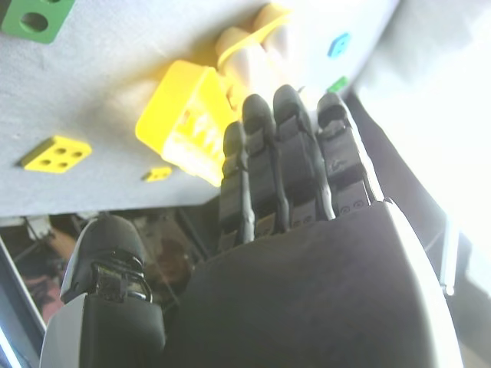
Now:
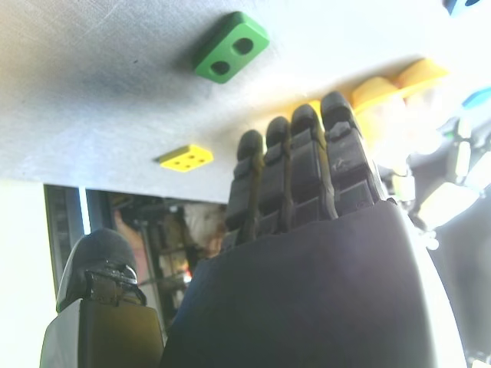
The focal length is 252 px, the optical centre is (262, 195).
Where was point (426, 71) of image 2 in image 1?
[272, 13]
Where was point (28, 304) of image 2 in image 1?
out of view
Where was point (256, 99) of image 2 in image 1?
[108, 64]
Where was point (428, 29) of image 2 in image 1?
out of view
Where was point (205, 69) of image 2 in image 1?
[17, 25]
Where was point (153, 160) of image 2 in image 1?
[15, 165]
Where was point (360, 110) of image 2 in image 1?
[224, 60]
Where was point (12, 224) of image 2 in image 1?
out of view
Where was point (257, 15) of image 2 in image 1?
out of view
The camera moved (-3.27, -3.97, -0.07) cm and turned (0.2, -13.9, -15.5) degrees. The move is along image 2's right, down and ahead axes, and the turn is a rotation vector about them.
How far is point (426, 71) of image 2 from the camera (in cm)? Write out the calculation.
Same point in image 1: (272, 13)
Lens distortion: small
Corrected for the turn = (272, 13) rotated by (-0.2, 13.9, 15.5) degrees = (387, 21)
Shift in y = 21 − 71 = -50 px
Pixels from centre = 21 − 195 = -174 px
Depth = (focal length × move down − pixels from centre × move ahead) / shift = (252 × (-3.97) − (-174) × (-0.07)) / (-50) = (-1000.44 − 12.18) / (-50) = -1012.62 / (-50) = 20.3 cm
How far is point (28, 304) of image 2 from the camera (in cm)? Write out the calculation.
Same point in image 1: out of view, so can't triangulate
Depth ≈ 33.8 cm
